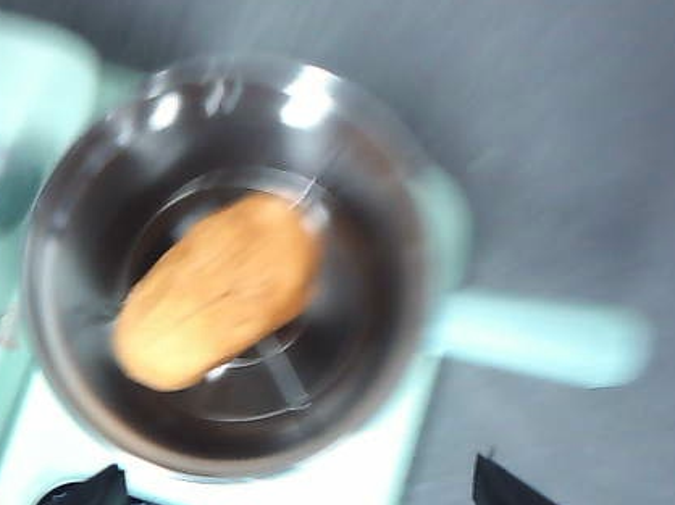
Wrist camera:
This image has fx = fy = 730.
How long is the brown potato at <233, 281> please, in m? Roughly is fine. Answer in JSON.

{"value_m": 0.09}

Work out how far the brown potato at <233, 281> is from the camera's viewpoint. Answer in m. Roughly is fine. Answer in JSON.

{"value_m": 0.26}

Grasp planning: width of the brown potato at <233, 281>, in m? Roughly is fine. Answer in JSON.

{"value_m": 0.05}

